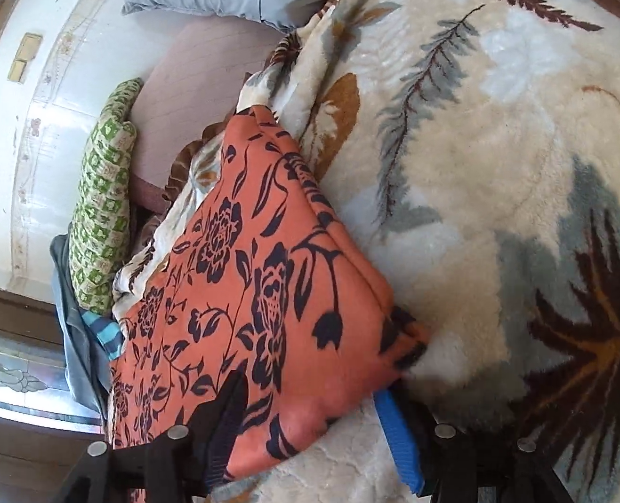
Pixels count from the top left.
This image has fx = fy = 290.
Input: Quick one: depth of the blanket at pixel column 515, row 179? In millimetres, please.
Output: 102 millimeters.
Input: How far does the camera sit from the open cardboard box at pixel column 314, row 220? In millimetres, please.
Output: Not in view.
